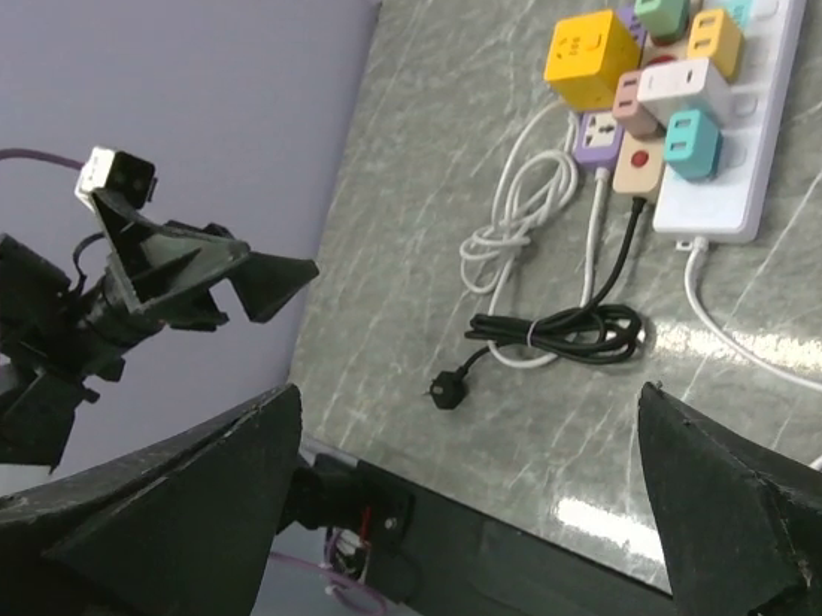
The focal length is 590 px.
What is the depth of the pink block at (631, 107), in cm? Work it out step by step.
Real span: about 5.0 cm
Edges: (621, 78), (641, 136)
Span in pixels = sqrt((641 - 621)^2 + (136 - 78)^2) = 61 px
Depth = focal length * real span / span in pixels = 590 * 5.0 / 61 = 48.4 cm
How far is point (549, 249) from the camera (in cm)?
59.9
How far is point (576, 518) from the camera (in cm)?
51.2
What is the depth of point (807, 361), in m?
0.415
